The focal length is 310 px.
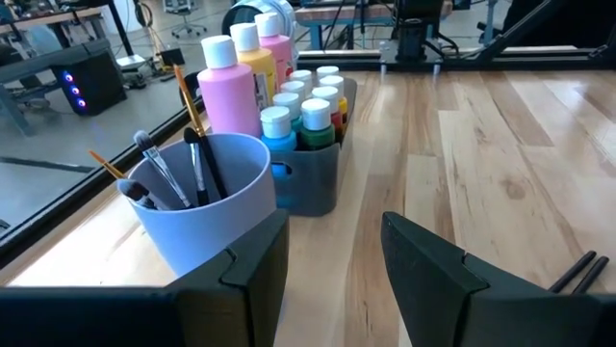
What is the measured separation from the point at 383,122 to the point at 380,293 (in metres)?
0.301

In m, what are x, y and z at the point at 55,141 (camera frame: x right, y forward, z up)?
(-2.288, 2.770, 0.314)

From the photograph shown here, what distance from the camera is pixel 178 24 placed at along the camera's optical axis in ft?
16.396

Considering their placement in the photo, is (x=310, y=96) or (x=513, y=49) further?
(x=513, y=49)

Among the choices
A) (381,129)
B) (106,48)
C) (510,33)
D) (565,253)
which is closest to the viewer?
(565,253)

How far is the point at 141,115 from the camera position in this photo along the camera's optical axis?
10.172 feet

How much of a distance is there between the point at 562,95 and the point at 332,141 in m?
0.452

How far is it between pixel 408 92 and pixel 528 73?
25.0 centimetres

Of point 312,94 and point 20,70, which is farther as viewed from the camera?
point 20,70

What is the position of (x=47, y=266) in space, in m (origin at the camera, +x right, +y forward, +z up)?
(-0.249, 0.293, -0.086)

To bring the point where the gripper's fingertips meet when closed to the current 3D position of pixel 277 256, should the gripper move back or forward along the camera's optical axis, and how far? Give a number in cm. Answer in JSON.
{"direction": "back", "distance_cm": 2.8}

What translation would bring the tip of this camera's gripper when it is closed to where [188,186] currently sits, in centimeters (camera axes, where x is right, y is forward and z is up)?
(-8.8, 8.9, 1.2)

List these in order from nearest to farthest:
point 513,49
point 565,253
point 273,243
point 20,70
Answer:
point 273,243, point 565,253, point 513,49, point 20,70

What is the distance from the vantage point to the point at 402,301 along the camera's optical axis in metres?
0.087

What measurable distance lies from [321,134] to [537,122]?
347 millimetres

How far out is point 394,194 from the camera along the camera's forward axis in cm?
33.6

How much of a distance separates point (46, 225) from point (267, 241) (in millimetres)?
372

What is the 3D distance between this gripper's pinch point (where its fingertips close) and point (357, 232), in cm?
19.2

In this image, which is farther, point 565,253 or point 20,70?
point 20,70

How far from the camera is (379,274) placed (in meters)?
0.255

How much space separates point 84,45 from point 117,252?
12.919 ft

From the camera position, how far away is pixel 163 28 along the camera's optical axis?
4.795 m

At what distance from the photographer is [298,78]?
1.195 feet

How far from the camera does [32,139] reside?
284.8cm

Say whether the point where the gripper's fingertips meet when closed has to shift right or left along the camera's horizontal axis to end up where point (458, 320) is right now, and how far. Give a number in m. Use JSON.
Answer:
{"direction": "right", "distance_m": 0.019}

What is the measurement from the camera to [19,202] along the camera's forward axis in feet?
6.530

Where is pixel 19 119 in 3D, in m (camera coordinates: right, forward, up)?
(-2.799, 2.975, 0.550)
